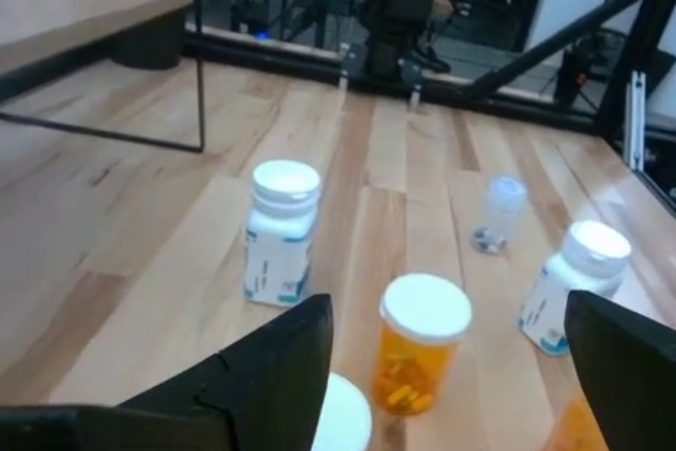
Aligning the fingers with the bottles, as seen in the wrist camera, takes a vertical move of 6.7 centimeters down.
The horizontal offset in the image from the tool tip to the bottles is 0.4 centimeters left.
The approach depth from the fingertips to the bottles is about 9.3 centimeters.
